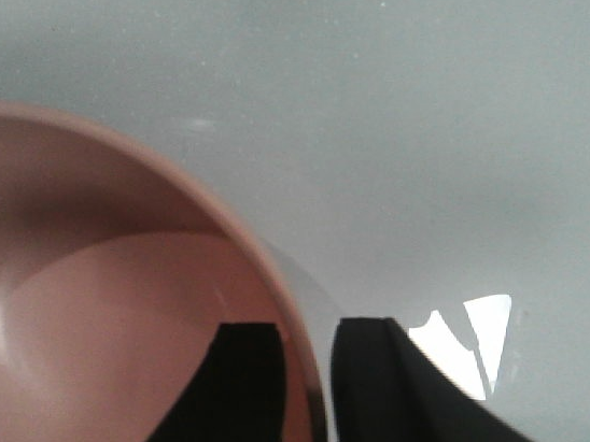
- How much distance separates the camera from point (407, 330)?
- Roughly 17 centimeters from the viewpoint.
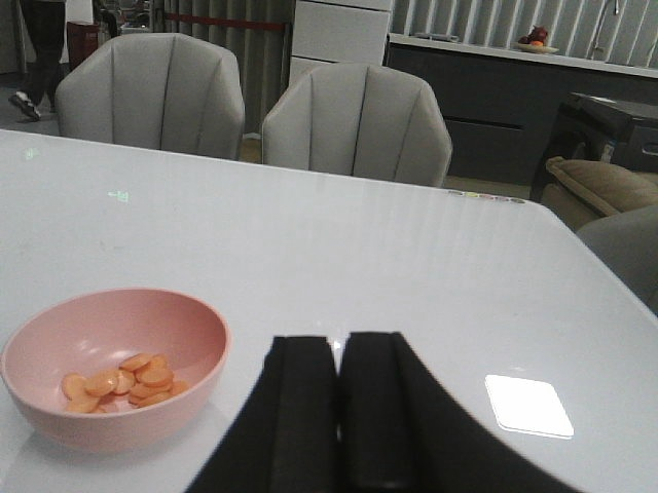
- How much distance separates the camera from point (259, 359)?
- Roughly 42 centimeters from the viewpoint.
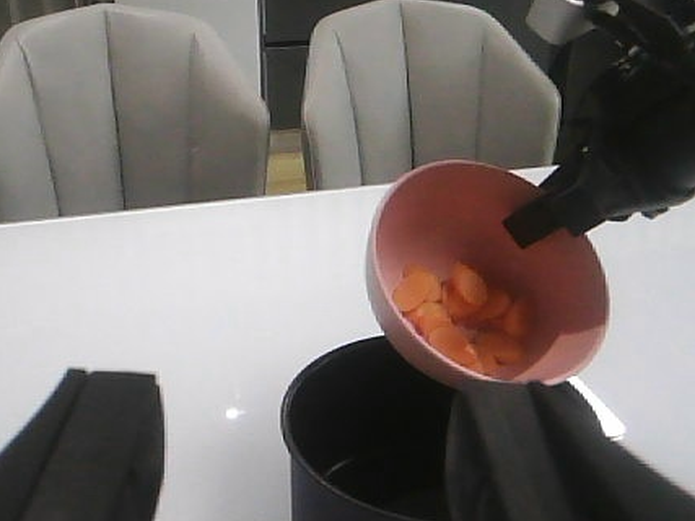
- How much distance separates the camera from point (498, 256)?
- Roughly 47 centimeters from the viewpoint.
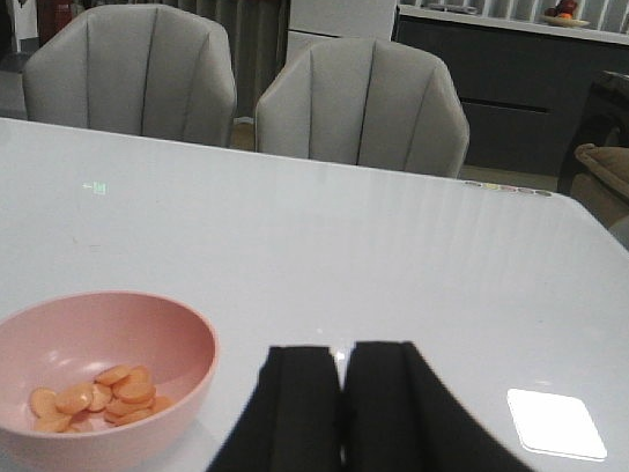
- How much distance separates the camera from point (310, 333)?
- Roughly 48 centimeters from the viewpoint.
